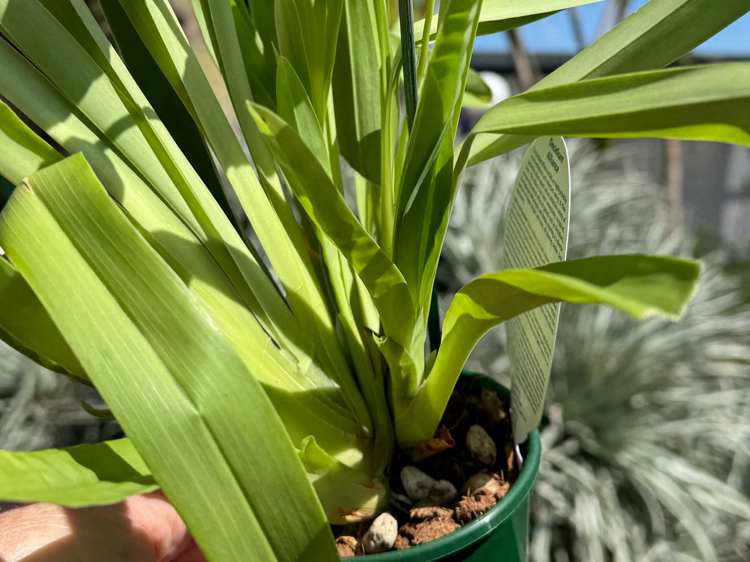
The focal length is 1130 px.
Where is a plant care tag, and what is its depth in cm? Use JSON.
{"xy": [526, 252], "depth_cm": 38.4}
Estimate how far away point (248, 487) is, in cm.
30.3
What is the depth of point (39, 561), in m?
0.38
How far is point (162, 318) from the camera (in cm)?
30.5
